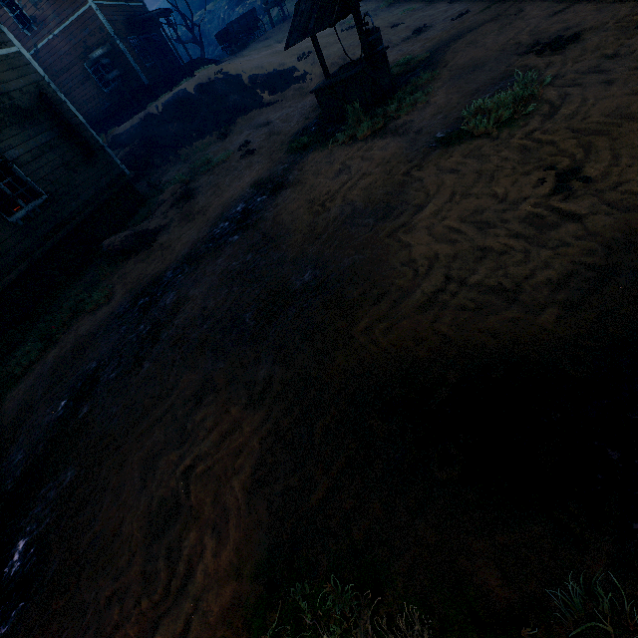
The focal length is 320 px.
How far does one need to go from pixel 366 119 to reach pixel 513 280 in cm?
610

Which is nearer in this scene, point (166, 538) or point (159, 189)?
point (166, 538)

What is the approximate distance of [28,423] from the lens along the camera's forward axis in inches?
184

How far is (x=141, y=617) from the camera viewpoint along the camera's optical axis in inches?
84.0

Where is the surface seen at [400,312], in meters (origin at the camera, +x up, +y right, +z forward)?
(0.06, 0.71, 2.80)

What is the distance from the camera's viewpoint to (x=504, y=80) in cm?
514

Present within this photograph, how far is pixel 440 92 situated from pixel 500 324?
581cm

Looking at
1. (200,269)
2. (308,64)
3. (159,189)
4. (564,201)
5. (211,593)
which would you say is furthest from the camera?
(308,64)

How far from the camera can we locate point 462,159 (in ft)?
13.3

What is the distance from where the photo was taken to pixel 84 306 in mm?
6840

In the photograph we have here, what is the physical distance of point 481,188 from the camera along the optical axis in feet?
11.4

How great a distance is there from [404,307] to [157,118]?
1937 centimetres

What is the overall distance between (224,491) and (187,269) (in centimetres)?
449

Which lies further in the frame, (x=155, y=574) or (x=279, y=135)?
(x=279, y=135)

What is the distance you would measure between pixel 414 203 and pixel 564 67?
3260 millimetres

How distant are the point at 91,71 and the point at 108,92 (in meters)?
1.19

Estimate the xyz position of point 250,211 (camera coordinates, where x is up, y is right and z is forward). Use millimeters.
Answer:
(2191, -1396, 6523)

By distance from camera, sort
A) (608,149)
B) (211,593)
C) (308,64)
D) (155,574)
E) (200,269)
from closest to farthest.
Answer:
(211,593) → (155,574) → (608,149) → (200,269) → (308,64)

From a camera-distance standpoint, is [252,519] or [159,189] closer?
[252,519]

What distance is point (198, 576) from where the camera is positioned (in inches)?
83.0

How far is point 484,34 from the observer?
7.36 metres

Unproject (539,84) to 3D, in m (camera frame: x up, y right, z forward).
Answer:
(3.29, 3.10, 4.48)

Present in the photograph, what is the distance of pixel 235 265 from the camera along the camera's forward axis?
512cm
